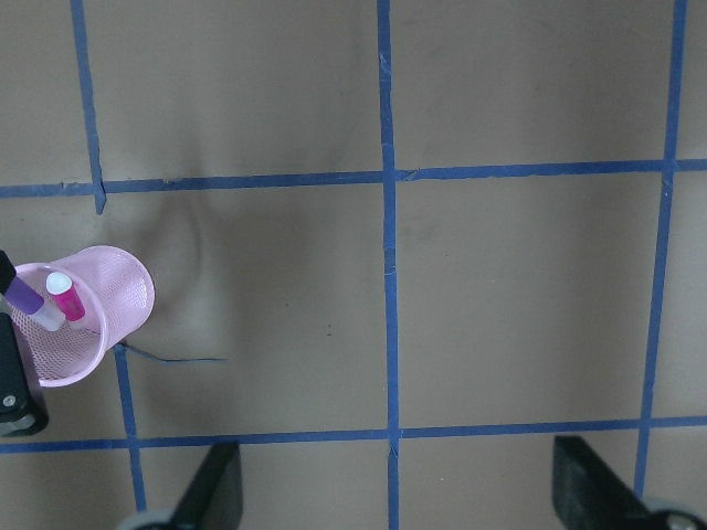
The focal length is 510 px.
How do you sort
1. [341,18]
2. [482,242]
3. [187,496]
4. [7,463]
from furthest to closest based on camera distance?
[7,463] > [482,242] > [341,18] > [187,496]

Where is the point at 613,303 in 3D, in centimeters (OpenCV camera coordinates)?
(23.0, 3.4, 45.8)

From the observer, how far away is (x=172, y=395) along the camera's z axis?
473mm

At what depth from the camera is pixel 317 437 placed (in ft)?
1.586

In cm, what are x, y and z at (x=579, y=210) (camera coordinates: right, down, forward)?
(19.2, -4.7, 44.1)

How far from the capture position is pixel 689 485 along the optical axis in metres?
0.497

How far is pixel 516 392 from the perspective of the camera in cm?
47.5

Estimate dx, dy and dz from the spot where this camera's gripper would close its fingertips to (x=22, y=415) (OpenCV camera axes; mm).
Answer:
(-171, 14, 84)

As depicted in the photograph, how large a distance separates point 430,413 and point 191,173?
0.993ft

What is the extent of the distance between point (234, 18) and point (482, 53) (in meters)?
0.200

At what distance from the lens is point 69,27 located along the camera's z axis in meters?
0.408

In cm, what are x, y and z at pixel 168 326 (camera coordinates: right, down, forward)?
(-16.7, 5.5, 46.0)

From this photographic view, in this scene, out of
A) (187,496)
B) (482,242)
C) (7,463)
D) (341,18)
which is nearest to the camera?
(187,496)

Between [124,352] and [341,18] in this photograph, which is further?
[124,352]

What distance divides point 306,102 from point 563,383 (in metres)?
0.341

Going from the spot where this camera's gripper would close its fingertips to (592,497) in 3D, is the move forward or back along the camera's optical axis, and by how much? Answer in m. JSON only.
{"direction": "back", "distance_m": 0.040}

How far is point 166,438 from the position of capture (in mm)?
482

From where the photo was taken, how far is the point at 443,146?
0.429 m

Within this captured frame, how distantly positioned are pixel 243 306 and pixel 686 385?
41.4 cm

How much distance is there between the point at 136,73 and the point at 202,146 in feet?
0.251

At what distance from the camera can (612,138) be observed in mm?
429

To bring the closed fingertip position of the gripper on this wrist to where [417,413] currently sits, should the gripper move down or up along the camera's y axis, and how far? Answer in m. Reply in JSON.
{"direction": "down", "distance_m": 0.081}

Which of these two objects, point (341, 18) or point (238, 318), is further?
point (238, 318)

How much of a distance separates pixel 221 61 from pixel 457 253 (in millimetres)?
253

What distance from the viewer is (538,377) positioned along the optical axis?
47.2cm

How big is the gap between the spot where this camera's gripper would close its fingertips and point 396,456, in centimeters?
35.2

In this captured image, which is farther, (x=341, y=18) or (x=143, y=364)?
(x=143, y=364)
